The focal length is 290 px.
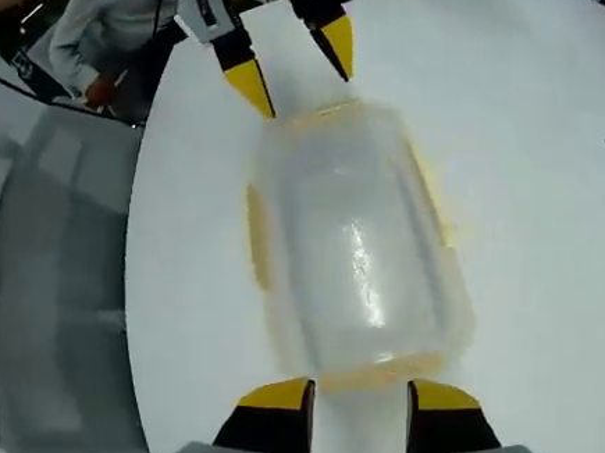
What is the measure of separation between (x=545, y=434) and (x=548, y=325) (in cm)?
9.5

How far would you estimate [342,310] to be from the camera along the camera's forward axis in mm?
213

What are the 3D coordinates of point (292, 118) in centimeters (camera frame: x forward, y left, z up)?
(30.0, 1.3, 11.5)

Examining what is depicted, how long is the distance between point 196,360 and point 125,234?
0.200 meters

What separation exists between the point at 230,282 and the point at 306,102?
0.671ft

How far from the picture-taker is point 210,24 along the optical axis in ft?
0.462

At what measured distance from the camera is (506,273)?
186 mm

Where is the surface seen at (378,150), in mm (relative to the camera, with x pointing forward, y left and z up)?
(257, -69, 70)

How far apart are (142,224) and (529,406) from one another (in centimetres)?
41.6

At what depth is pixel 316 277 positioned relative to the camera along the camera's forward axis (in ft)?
0.750

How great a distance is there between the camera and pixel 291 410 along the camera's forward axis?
0.252 ft

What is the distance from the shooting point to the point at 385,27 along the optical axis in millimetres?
339

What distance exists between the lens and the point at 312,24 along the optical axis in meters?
0.160

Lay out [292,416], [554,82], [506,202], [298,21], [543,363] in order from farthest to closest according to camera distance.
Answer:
[298,21], [554,82], [506,202], [543,363], [292,416]

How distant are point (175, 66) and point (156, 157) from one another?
0.744ft

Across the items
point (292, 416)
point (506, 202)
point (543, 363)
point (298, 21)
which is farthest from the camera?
point (298, 21)

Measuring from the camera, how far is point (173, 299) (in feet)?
0.845

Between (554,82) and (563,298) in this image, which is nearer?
(563,298)

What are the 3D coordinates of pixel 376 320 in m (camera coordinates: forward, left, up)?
(0.203, -0.053, -0.070)

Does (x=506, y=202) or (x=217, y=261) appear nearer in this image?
(x=506, y=202)

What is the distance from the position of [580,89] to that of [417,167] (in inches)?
11.60

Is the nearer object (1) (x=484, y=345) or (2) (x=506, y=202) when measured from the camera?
(1) (x=484, y=345)

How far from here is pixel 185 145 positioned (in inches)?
13.15
